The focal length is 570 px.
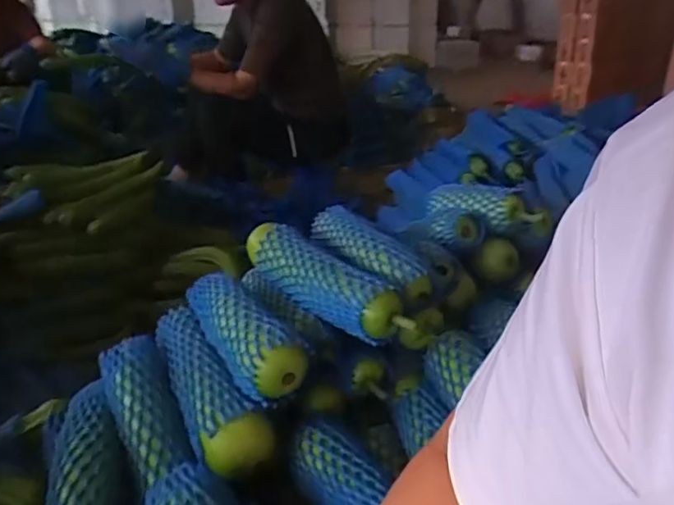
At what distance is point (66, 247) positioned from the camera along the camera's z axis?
1259 mm

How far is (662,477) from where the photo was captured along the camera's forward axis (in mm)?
166

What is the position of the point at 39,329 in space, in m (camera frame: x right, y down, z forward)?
(-0.579, 0.150, 1.155)

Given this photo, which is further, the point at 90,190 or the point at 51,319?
the point at 90,190

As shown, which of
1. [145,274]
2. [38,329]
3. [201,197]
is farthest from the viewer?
[201,197]

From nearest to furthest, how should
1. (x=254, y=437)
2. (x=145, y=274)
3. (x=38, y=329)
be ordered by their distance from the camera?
(x=254, y=437) → (x=38, y=329) → (x=145, y=274)

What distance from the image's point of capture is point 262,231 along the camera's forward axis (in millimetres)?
763

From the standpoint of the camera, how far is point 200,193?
5.099 ft

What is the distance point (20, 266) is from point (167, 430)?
29.58 inches

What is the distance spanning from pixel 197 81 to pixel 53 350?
758mm

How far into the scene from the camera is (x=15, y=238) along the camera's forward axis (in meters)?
1.209

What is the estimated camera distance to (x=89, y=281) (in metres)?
1.244

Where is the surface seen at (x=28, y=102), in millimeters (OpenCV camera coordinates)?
(-790, -385, 1519)

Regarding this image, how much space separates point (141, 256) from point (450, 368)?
95.2 cm

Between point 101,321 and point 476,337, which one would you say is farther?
point 101,321

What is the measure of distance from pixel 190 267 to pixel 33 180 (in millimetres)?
407

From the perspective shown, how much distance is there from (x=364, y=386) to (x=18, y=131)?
133.1 centimetres

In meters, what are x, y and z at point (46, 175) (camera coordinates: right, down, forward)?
(-0.663, -0.176, 1.352)

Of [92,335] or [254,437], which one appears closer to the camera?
[254,437]

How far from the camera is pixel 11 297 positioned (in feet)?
3.784

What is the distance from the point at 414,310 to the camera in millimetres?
665

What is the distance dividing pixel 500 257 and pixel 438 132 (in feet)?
6.996

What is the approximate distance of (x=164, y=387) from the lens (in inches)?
25.16
